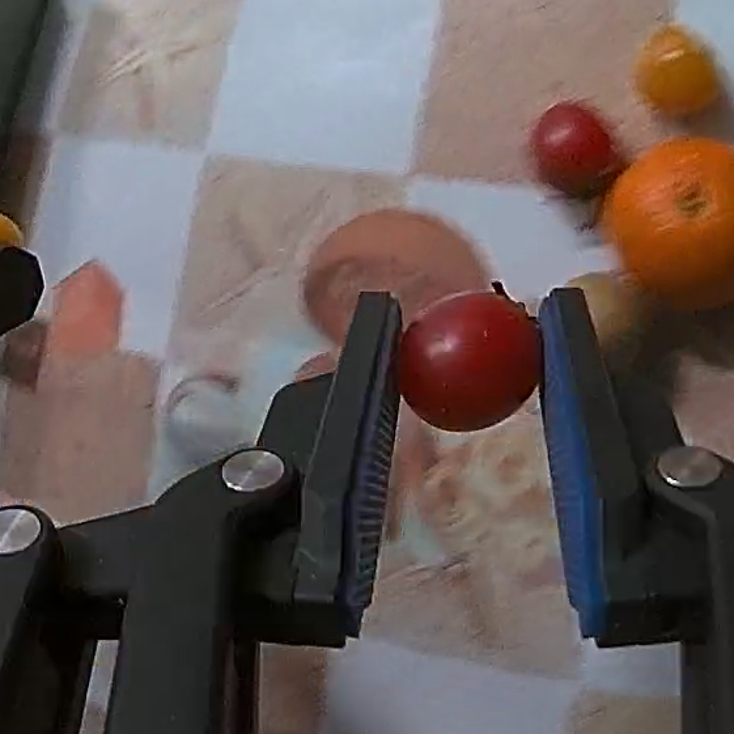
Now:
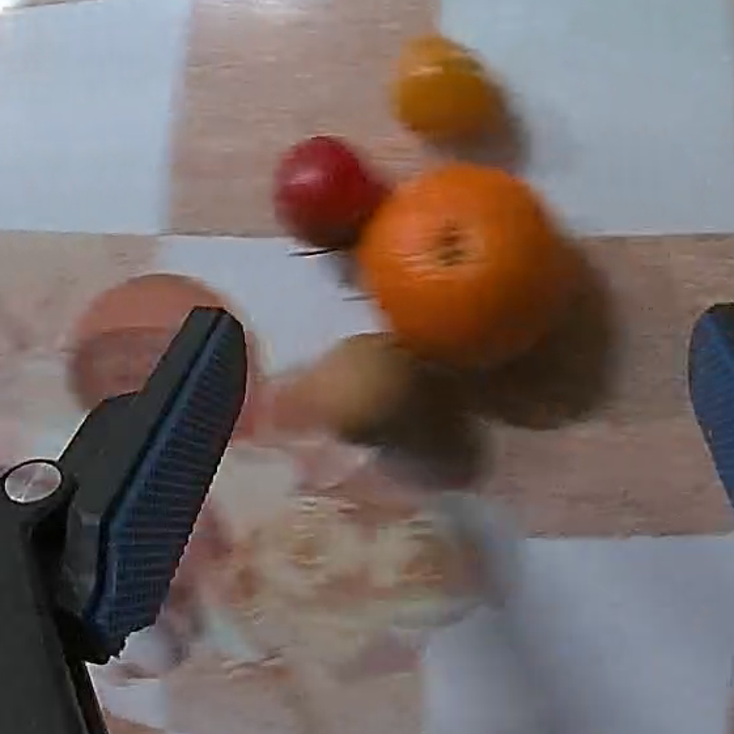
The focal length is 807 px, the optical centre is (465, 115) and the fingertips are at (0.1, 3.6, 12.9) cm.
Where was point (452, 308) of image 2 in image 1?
[685, 254]
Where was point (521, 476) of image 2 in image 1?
[708, 408]
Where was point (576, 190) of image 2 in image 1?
out of view
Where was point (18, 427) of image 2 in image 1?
[241, 339]
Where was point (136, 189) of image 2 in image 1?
[385, 133]
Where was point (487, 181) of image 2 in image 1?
[719, 153]
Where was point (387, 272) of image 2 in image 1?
[631, 220]
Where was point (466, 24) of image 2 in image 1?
[696, 20]
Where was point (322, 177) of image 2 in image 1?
[574, 136]
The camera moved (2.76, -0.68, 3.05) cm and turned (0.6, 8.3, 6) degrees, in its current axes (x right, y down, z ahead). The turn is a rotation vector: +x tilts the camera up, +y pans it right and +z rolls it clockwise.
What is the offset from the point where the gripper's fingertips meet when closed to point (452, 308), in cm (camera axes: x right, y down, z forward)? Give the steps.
In image 1: (685, 254)
Lens distortion: too large to triangulate
Depth ≈ 13.7 cm
Right of the camera = (x - centre x) · depth / focal length = (452 - 465) · 13.7 / 807 = -0.2 cm
Down from the camera = (y - centre y) · depth / focal length = (308 - 115) · 13.7 / 807 = 3.3 cm
Offset = (right, down, depth) - fingertips = (-0.2, 3.3, 13.7) - (0.1, 3.6, 12.9) = (-0.3, -0.3, 0.8) cm
Between the fingers? maybe
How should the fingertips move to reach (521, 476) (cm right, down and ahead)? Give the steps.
In image 1: (708, 408)
Lens distortion: too large to triangulate
Depth ≈ 15.4 cm
Right of the camera ≈ 1.2 cm
Down from the camera ≈ 7.4 cm
Offset = (right, down, depth) - fingertips = (1.2, 7.4, 15.4) - (0.1, 3.6, 12.9) = (1.1, 3.8, 2.5) cm
Between the fingers? no
